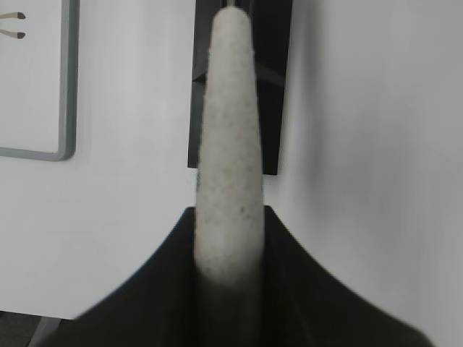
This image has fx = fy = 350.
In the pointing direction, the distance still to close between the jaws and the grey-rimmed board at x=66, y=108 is 7.8 inches.
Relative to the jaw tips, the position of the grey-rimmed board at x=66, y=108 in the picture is higher.
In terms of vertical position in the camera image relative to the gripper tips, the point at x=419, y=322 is further down.
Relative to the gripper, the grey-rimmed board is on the left.
